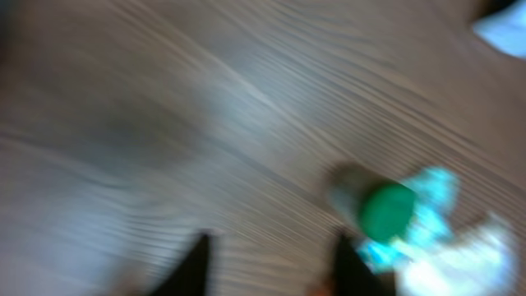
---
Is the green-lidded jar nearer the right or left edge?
right
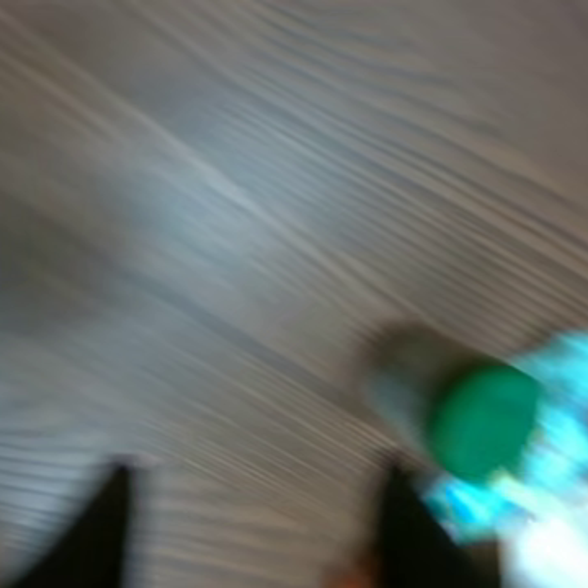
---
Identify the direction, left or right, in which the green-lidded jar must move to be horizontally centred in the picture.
left
